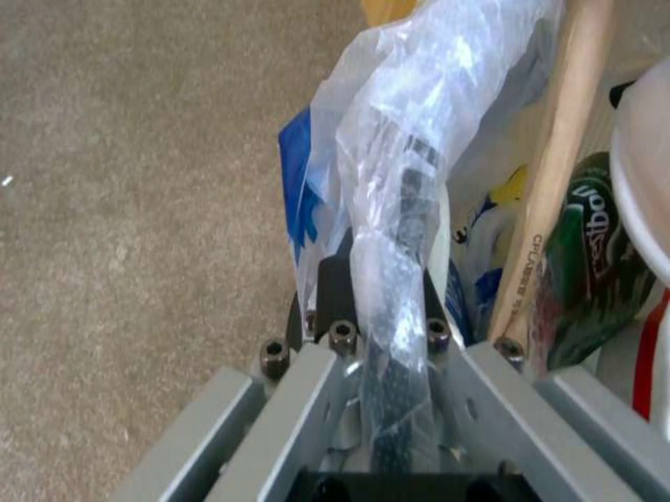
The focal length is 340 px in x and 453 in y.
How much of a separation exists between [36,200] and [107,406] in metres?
0.21

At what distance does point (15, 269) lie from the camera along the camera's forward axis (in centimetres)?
37.4

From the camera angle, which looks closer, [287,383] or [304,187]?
[287,383]

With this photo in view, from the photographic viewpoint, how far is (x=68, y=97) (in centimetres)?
44.1

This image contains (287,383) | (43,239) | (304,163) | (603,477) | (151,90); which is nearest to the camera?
(603,477)

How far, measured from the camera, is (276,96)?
0.51 meters

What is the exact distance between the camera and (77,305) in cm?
37.8

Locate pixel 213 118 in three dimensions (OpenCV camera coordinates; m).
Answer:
(-0.168, -0.142, 0.475)

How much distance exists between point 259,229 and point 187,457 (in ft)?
1.27

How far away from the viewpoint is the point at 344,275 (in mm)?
122

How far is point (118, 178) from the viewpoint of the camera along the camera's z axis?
426 millimetres

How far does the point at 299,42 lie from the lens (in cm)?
54.0

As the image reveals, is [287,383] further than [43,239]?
No

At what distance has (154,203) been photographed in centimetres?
42.7

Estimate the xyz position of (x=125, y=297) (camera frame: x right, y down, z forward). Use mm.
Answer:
(-240, 38, 390)

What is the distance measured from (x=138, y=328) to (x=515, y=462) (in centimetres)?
40.8

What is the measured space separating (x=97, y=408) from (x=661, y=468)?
0.44 meters

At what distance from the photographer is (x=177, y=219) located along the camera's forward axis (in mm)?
427

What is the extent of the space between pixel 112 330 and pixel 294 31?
1.365 feet

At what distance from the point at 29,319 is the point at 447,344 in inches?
17.69

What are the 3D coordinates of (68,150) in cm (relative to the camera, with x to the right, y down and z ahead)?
(-33.2, -9.7, 42.3)

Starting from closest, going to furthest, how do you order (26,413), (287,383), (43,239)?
(287,383) → (26,413) → (43,239)

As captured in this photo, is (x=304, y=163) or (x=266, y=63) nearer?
(x=304, y=163)
